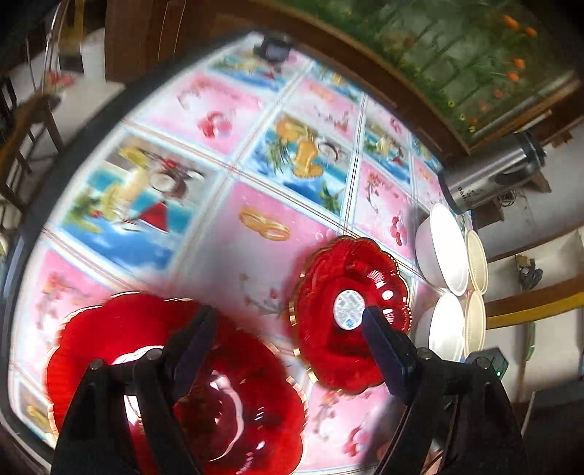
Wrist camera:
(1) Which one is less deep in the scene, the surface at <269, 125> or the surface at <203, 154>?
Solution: surface at <203, 154>
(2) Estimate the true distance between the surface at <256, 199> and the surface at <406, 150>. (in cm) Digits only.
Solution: 36.5
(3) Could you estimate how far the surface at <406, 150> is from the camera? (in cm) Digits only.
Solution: 39.0
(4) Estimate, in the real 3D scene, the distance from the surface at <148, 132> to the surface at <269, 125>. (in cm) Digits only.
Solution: 14.0
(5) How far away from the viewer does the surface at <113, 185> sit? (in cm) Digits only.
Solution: 14.7
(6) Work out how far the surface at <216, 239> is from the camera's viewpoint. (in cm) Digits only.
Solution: 17.9
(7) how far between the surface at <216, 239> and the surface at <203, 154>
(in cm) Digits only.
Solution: 8.9
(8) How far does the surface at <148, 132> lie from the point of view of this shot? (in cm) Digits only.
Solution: 17.3
